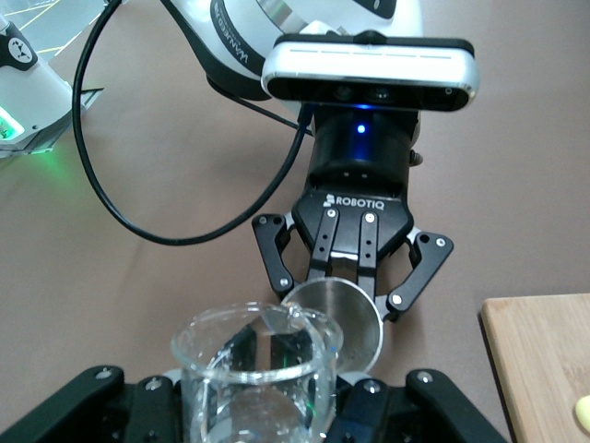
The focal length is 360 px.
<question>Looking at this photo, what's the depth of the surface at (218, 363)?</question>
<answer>Roughly 12.8 centimeters from the viewpoint.</answer>
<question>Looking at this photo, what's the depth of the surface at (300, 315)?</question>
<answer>Roughly 14.9 centimeters from the viewpoint.</answer>
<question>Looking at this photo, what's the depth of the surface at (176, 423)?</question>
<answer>Roughly 8.8 centimeters from the viewpoint.</answer>
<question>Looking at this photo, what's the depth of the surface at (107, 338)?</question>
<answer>Roughly 34.4 centimeters from the viewpoint.</answer>
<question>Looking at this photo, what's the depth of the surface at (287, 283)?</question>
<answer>Roughly 19.6 centimeters from the viewpoint.</answer>
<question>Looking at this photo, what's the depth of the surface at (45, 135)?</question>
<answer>Roughly 63.5 centimeters from the viewpoint.</answer>
